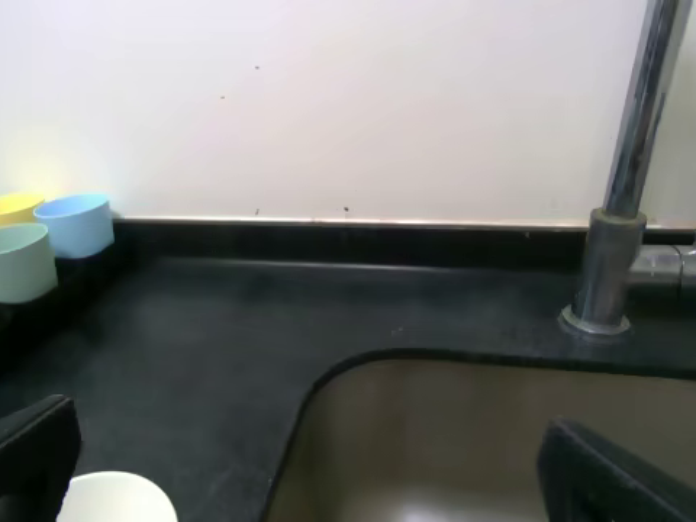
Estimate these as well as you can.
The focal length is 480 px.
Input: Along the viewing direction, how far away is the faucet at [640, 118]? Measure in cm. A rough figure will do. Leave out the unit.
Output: 34
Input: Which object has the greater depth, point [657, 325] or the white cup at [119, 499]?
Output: point [657, 325]
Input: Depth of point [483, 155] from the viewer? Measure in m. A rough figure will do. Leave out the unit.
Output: 0.46
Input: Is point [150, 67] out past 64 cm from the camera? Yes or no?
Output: no
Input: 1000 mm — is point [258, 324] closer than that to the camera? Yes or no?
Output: yes
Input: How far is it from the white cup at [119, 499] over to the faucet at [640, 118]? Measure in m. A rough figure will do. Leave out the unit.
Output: 0.41
